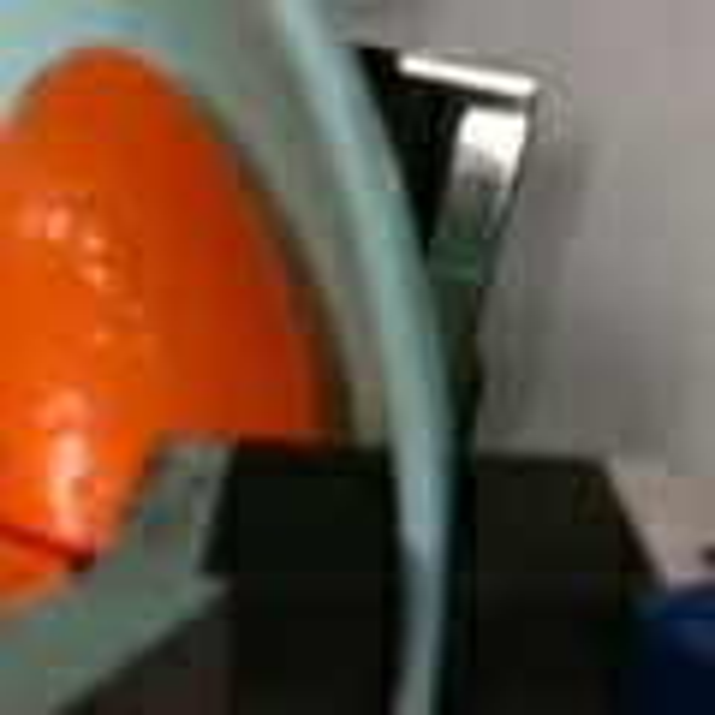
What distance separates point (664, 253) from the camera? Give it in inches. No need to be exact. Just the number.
8

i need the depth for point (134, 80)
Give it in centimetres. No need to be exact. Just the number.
9

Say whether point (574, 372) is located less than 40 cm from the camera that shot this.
yes

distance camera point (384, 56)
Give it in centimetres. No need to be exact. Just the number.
17

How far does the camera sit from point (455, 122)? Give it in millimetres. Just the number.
167

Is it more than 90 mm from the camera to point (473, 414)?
yes

